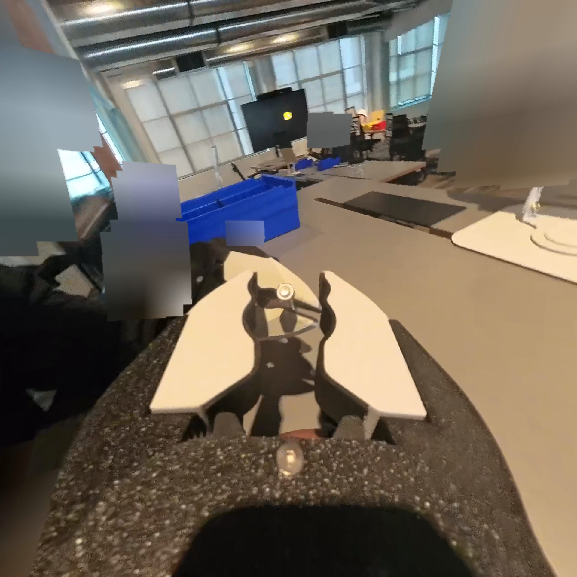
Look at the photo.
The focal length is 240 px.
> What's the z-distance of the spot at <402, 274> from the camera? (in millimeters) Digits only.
332
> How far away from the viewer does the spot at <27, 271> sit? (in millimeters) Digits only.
297
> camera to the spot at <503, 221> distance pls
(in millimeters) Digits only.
370
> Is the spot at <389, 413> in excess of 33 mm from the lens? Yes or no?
Yes
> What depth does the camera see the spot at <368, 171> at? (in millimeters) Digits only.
2651
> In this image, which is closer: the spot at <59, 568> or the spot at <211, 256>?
spot at <59, 568>
